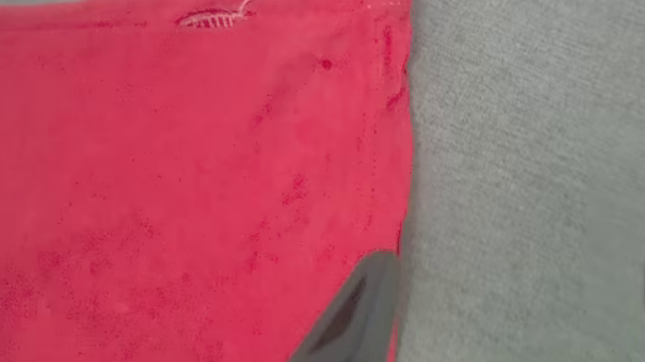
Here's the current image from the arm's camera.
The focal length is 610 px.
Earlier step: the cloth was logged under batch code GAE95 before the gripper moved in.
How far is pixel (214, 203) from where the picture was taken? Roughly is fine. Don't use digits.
Twenty-three centimetres
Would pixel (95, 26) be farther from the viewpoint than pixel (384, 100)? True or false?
True
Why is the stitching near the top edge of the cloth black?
The stitching near the top edge is actually a pale, whitish colour, not black.
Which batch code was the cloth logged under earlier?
The cloth was logged under batch code GAE95.
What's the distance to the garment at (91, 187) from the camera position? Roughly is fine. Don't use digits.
Twenty-four centimetres
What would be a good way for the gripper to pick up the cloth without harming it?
Pinch the edge gently and lift slowly.
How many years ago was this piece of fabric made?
The photo can't show how old the fabric is.
